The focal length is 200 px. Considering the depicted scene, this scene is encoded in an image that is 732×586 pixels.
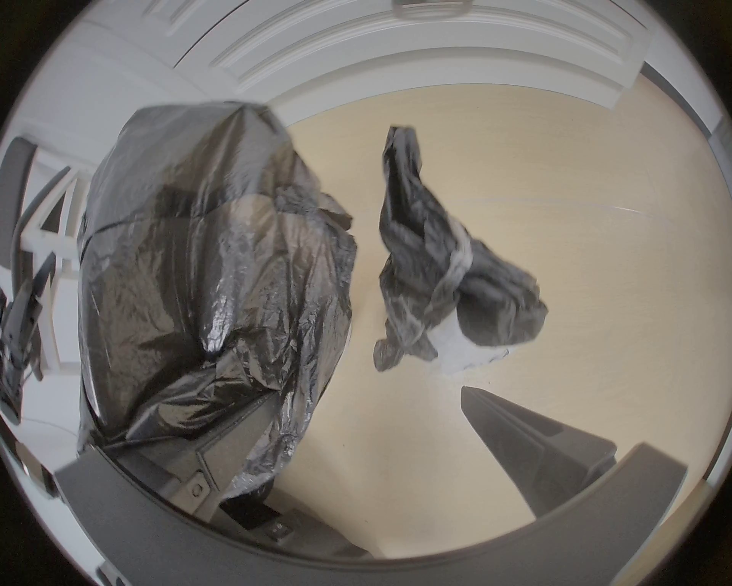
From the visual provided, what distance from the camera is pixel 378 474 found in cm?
21.6

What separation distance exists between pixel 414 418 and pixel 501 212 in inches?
10.72

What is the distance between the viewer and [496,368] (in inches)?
7.55

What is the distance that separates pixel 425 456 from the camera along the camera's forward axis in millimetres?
202

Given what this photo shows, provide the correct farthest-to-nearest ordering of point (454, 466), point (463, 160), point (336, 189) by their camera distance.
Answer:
point (336, 189) → point (463, 160) → point (454, 466)

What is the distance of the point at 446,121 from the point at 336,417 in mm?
467

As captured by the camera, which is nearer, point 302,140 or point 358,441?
point 358,441

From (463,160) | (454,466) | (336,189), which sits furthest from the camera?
(336,189)

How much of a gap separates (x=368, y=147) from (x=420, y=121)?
9.3 cm

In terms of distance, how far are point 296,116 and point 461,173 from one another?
35.5 centimetres

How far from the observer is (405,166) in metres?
0.07

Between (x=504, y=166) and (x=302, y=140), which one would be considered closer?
(x=504, y=166)

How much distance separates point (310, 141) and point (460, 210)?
300mm

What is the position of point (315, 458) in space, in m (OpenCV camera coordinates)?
(-0.079, 0.257, 0.248)

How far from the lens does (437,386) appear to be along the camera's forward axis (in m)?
0.21

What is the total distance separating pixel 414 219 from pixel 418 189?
0.01 metres

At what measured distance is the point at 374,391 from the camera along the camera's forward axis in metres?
0.23

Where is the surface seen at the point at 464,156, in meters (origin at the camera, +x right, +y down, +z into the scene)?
(0.135, -0.187, 0.221)

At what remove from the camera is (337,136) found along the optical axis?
0.29 meters

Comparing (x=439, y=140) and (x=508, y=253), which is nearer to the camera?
(x=508, y=253)

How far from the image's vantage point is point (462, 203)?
0.718 feet

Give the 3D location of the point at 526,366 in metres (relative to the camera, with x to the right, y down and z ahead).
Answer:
(0.184, 0.084, 0.180)

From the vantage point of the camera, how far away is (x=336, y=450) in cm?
23.9
